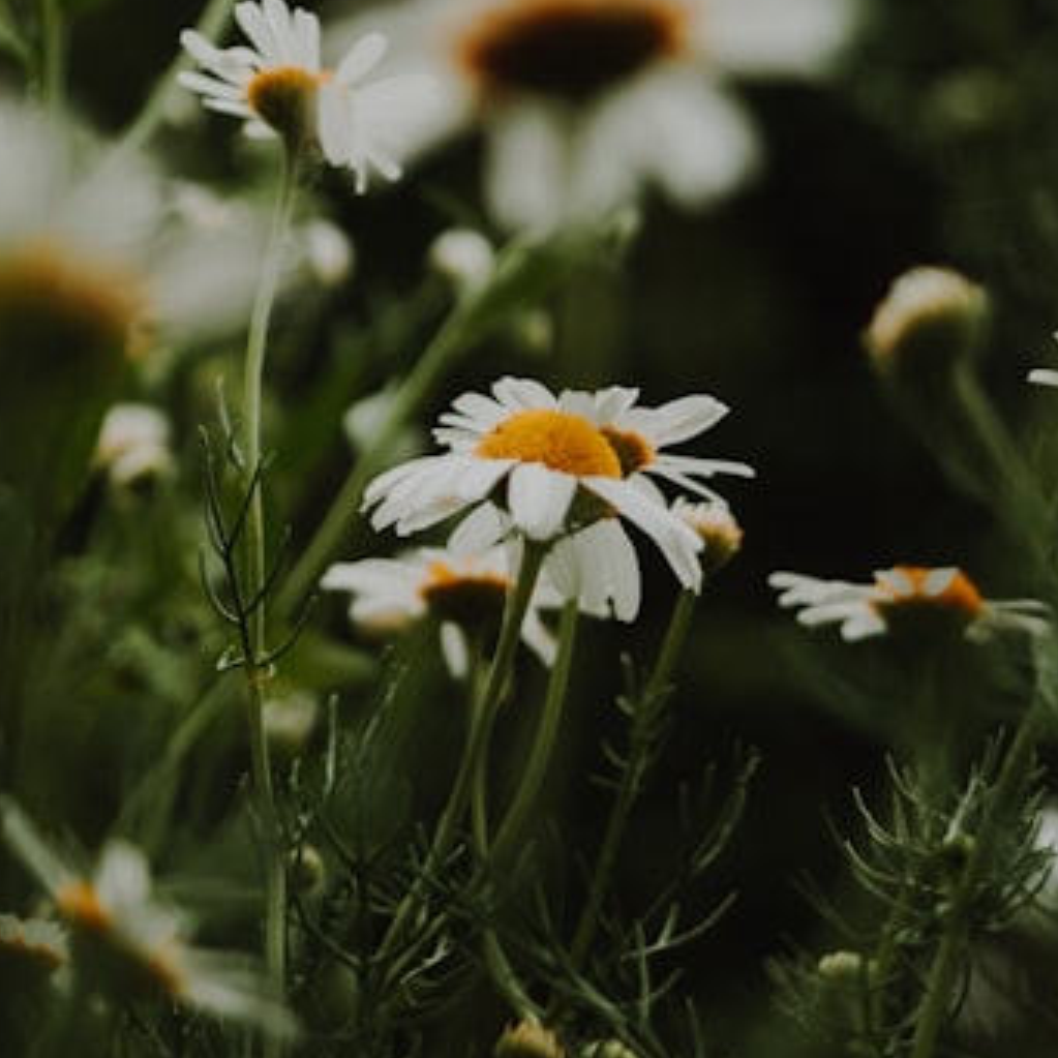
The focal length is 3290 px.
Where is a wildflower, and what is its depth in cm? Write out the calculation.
Location: (615, 54)
Edge pixels: (404, 141), (851, 17)
Span in pixels = sqrt((851 - 404)^2 + (141 - 17)^2) = 464 px
Actual span: about 3.6 cm
Depth = focal length * actual span / span in pixels = 3290 * 3.6 / 464 = 25.5 cm
